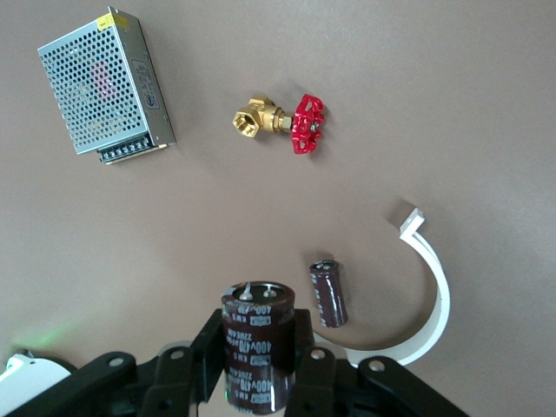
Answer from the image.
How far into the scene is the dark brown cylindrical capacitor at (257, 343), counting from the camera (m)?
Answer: 0.125 metres
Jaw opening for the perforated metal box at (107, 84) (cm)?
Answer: 10.8 centimetres
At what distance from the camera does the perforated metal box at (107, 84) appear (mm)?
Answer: 324 millimetres
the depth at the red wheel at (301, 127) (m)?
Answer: 0.275 metres
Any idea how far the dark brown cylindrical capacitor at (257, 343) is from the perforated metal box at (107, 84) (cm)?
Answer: 30.8 centimetres
